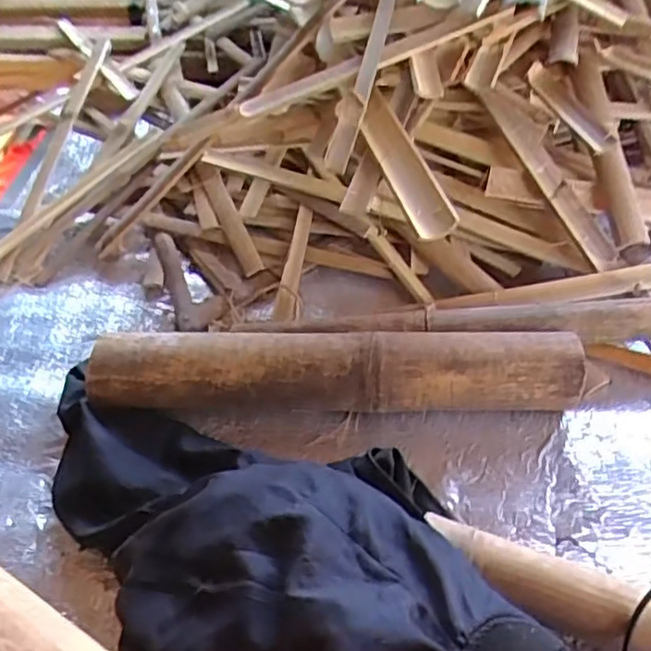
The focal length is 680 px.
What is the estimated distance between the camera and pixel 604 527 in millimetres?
651

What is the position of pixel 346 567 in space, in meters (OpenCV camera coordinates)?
(0.015, 0.177, 0.495)

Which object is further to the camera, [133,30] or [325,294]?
[133,30]

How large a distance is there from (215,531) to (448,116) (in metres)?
0.675

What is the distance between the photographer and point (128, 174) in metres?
1.046

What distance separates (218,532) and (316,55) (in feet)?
2.120

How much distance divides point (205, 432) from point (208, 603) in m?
0.291

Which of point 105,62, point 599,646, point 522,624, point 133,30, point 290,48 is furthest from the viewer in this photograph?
point 133,30

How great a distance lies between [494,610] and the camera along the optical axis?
0.481 meters

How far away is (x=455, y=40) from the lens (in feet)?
2.835

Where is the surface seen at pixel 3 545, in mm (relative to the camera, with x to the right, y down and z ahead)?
(-322, 220, 676)

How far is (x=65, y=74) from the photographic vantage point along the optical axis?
1265mm

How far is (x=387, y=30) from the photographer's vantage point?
86.0 cm

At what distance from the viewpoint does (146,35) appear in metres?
1.203

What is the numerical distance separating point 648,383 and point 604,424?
89 mm

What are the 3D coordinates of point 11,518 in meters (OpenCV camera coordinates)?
(-0.323, 0.198, 0.695)

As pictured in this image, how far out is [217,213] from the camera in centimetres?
97.2

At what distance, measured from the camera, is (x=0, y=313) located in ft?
3.002

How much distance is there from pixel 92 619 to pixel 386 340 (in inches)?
15.45

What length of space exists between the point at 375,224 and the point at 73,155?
623 mm

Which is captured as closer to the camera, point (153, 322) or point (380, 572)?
point (380, 572)

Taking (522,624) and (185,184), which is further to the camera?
(185,184)

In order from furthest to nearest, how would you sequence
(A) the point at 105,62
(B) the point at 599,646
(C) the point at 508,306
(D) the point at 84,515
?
(A) the point at 105,62, (C) the point at 508,306, (D) the point at 84,515, (B) the point at 599,646
